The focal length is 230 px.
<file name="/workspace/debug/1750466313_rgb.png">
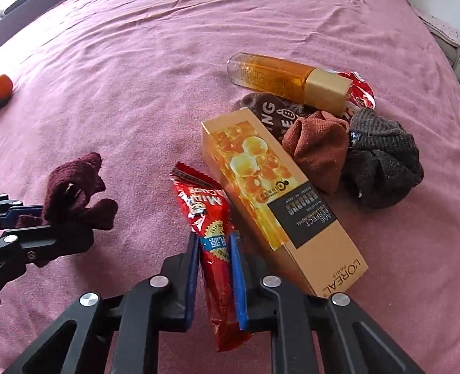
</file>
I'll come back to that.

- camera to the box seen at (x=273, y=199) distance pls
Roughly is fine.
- 11 cm
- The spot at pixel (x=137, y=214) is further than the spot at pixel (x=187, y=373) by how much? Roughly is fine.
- 5 cm
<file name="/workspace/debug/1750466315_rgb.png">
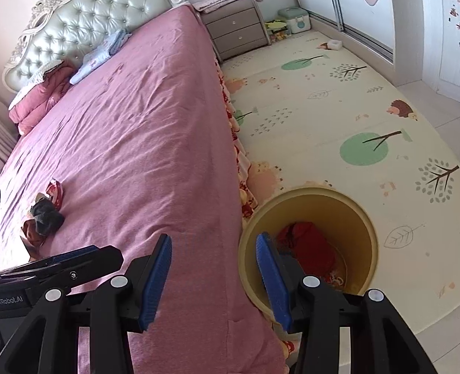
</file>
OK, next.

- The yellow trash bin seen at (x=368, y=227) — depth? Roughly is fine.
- 39 cm
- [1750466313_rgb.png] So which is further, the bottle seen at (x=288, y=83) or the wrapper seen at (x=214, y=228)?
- The bottle
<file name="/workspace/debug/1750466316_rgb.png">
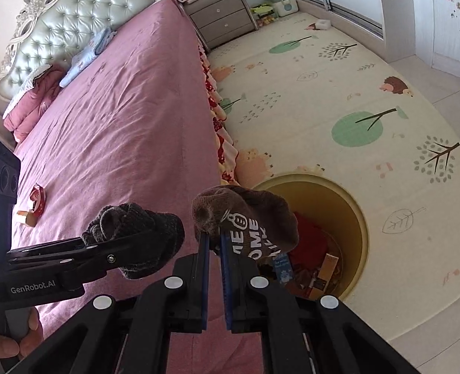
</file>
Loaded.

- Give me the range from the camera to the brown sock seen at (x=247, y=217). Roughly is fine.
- 13 cm
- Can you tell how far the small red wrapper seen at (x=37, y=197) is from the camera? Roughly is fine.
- 35 cm
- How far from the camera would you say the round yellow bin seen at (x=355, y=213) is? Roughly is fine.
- 37 cm
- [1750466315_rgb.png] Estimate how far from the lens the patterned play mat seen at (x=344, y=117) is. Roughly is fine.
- 88 cm
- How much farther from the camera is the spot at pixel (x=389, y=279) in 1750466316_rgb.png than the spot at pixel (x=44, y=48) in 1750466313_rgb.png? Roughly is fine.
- 12 cm
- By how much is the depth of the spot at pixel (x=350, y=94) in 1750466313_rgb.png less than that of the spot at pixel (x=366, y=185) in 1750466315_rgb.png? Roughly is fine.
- 51 cm
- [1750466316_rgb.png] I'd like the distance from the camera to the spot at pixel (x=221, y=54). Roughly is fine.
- 139 cm
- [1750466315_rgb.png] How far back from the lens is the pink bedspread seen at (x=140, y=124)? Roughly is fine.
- 39 cm
